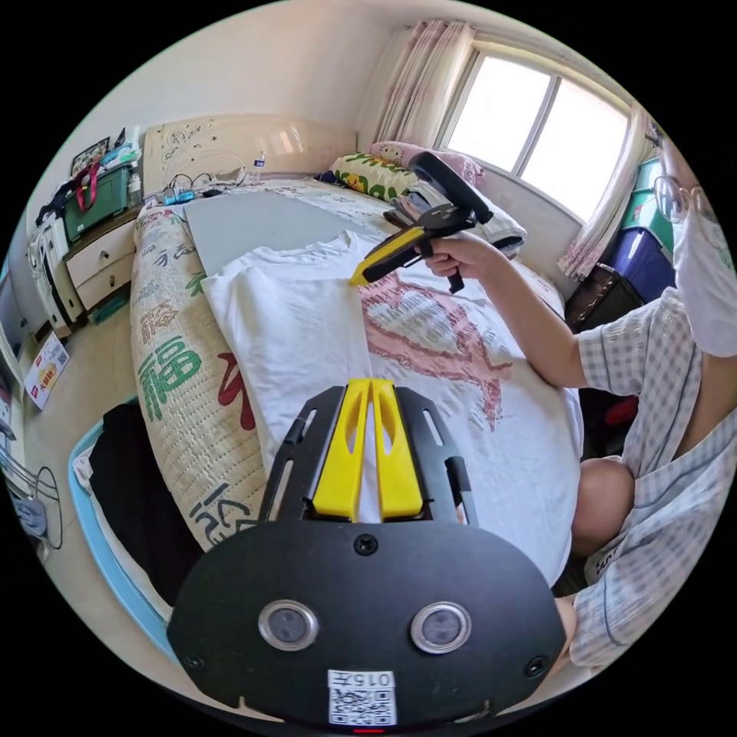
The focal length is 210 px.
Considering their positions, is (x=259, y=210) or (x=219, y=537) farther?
(x=259, y=210)

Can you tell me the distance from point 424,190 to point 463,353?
67.8cm

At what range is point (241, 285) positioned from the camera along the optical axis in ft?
0.813

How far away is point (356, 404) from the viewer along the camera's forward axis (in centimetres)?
10.6

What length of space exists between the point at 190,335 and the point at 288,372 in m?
0.155

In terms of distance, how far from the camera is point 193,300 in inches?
9.71

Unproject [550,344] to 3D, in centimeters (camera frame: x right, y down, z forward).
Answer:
(27.2, -4.7, 26.0)

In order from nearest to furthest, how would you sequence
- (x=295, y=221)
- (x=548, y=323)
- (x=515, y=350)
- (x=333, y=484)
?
(x=333, y=484), (x=548, y=323), (x=515, y=350), (x=295, y=221)

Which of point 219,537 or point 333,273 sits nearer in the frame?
point 219,537

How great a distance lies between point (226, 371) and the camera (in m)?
0.193

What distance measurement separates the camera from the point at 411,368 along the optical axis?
236 mm

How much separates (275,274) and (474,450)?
0.361m

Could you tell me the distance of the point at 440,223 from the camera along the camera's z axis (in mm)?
222

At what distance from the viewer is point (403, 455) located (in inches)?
3.04

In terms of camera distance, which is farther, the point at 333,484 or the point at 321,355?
the point at 321,355

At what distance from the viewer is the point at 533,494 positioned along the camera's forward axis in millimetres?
171

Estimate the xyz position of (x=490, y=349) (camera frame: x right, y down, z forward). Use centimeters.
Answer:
(17.9, -3.9, 29.6)

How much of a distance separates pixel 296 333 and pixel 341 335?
0.051 m

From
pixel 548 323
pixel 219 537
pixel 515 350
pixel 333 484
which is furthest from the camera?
pixel 515 350

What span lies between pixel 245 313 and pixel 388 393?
218 millimetres

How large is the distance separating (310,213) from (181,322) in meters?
0.583

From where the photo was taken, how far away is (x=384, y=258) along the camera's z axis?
0.804 ft

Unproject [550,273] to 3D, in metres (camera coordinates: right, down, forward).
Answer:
(1.330, -0.755, 1.157)
